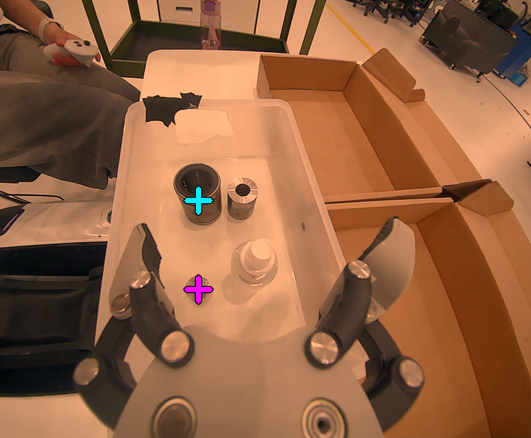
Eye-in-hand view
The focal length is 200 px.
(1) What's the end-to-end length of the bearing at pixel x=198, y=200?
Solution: Approx. 7.9 centimeters
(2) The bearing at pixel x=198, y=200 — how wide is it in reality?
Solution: Approx. 4.7 centimeters
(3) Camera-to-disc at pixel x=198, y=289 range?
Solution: Approx. 19.6 centimeters
